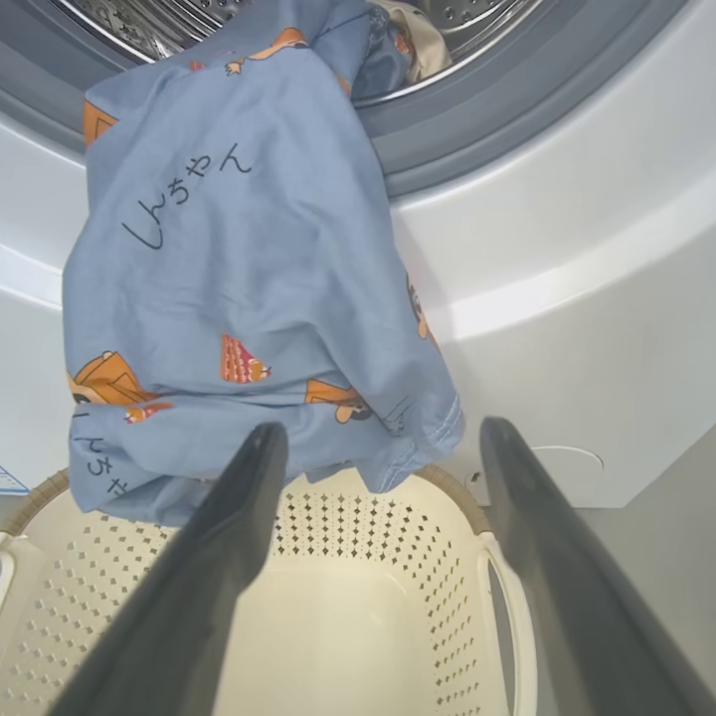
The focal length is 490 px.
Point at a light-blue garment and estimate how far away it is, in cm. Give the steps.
Pixel: (245, 319)
Edge pixels: (64, 285), (391, 236)
Span in pixels = sqrt((391 - 64)**2 + (285 - 236)**2) = 331 px
Real span ~ 12.1 cm
Depth = focal length * real span / span in pixels = 490 * 12.1 / 331 = 17.9 cm
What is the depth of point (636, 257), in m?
0.211
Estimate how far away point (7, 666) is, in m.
0.252
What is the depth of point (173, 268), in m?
0.175
